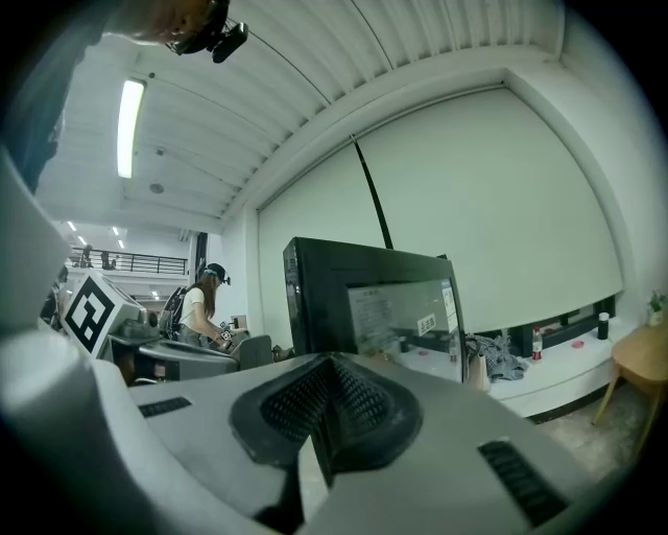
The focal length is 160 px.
What's the range from the camera to the point at (467,279)? (in cm)
83 cm

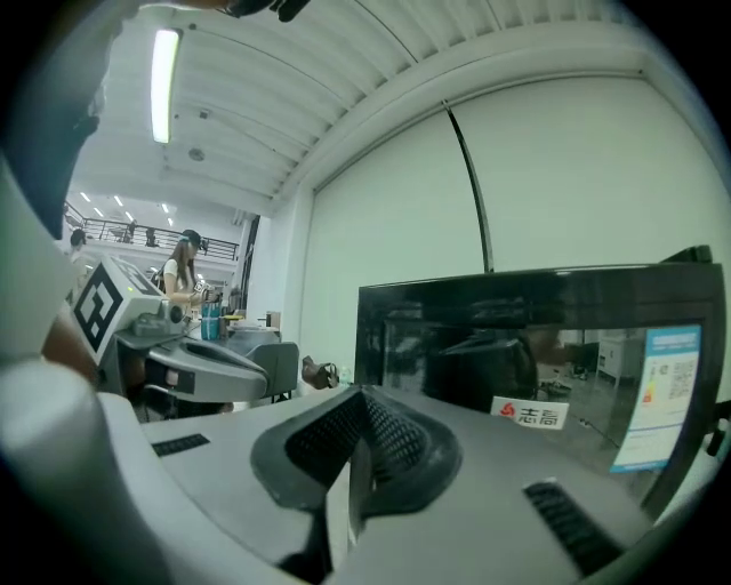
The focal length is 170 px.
What's the range from the camera to the point at (448,283)? (in cm)
13 cm

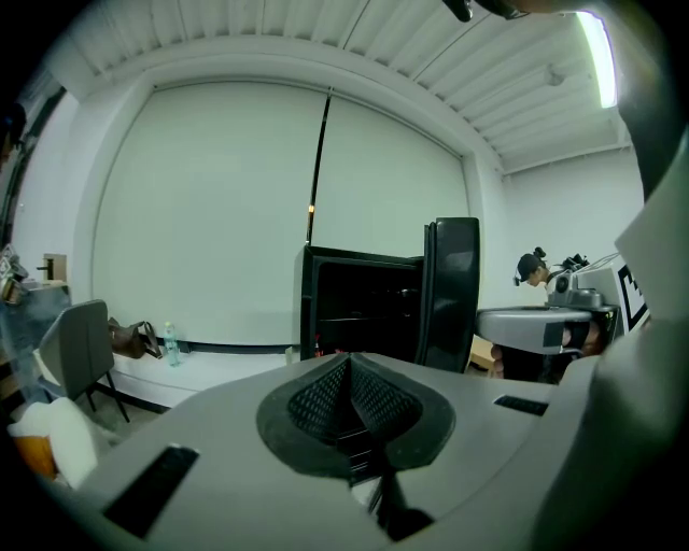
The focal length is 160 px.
What's the range from the camera to the point at (443,137)? (in cm)
139 cm

